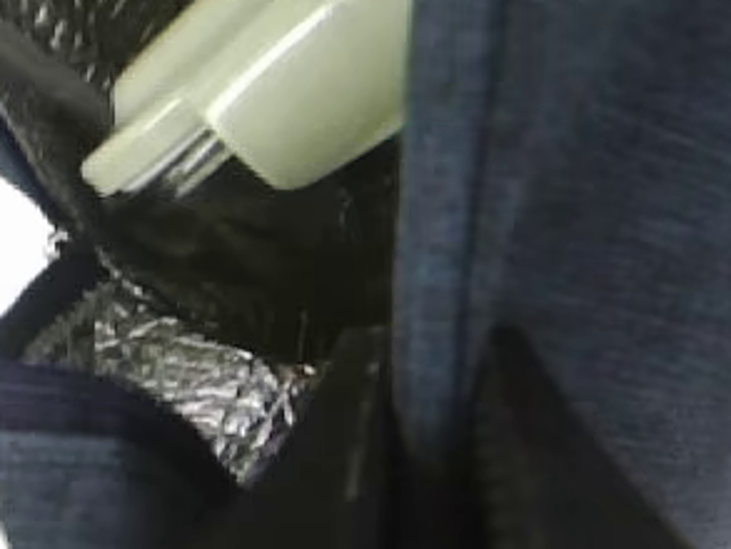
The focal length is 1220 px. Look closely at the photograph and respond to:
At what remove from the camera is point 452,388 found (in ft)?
0.338

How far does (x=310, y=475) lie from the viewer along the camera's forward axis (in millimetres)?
91

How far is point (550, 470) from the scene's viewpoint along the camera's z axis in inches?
3.56

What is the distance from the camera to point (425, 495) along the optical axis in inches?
3.99

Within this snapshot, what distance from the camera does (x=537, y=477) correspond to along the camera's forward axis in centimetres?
9.0

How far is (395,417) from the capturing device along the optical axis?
0.329ft

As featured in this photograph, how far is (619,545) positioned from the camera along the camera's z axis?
0.268 feet

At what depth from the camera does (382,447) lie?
0.095 metres
